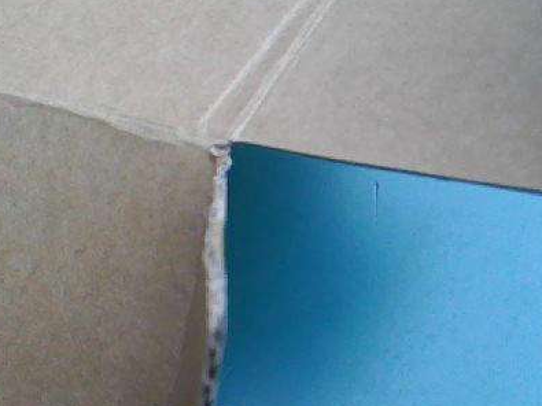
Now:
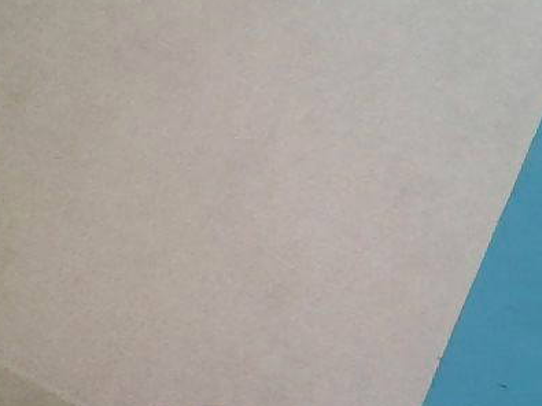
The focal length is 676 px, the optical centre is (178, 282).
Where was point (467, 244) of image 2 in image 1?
out of view
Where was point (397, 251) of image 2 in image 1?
out of view
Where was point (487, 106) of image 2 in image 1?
out of view
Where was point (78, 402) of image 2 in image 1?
out of view
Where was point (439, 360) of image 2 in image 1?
out of view
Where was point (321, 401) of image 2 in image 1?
out of view
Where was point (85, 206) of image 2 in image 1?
out of view
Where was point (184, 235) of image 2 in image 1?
out of view
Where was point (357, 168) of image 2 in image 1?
out of view
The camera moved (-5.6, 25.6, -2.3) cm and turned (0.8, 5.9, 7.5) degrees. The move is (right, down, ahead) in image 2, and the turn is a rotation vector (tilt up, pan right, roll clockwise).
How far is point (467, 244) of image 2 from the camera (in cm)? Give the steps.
Same point in image 1: out of view, so can't triangulate
Depth: about 30.1 cm
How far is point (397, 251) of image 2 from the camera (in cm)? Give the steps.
Same point in image 1: out of view, so can't triangulate
Depth: about 29.9 cm
